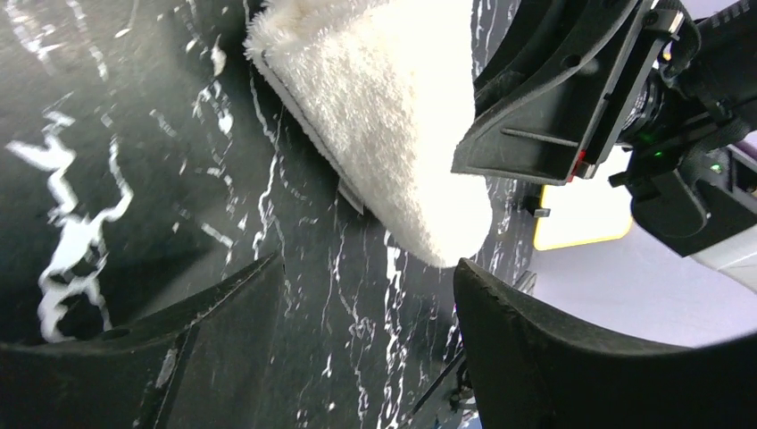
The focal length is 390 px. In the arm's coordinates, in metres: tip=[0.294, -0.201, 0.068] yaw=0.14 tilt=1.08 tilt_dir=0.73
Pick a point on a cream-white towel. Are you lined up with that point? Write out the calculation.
Cream-white towel: at (361, 62)
Spot straight below the gripper: (268, 237)
Offset right in the picture ~ 0.009 m
Offset up in the picture ~ 0.074 m
Picture right, in the arm's axes = (cos(yaw), sin(yaw)) = (cos(0.14), sin(0.14)) = (0.990, 0.140)
Picture up, in the arm's axes = (-sin(yaw), cos(yaw)) = (-0.140, 0.990)
Move = offset right * picture right + offset up * picture up = 0.009 * (0.990, 0.140) + 0.074 * (-0.140, 0.990) = (-0.001, 0.075) m
New position = tip + move = (0.294, -0.201) + (-0.001, 0.075) = (0.293, -0.126) m
Length of the move = sqrt((-0.001)**2 + 0.075**2) = 0.075 m
Lined up (within 0.02 m)? 0.075 >= 0.02, so no
